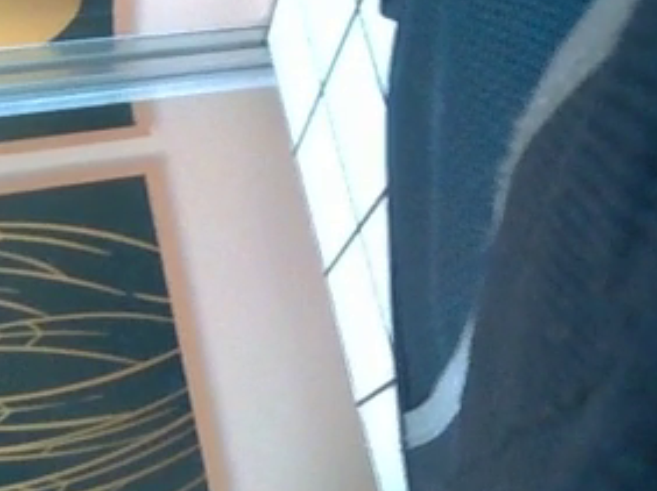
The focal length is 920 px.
- Estimate, in the real 3D scene, the distance from the spot at (33, 354) to the spot at (241, 266).
- approximately 17.5 centimeters
- What's the range from the camera to the spot at (292, 380)?
- approximately 73.2 centimeters
- I want to know how far the spot at (1, 399) is from the camera.
- approximately 69.4 centimeters
- how about the spot at (201, 485), is it farther than 30 centimeters from the camera
Return a boolean.
- true
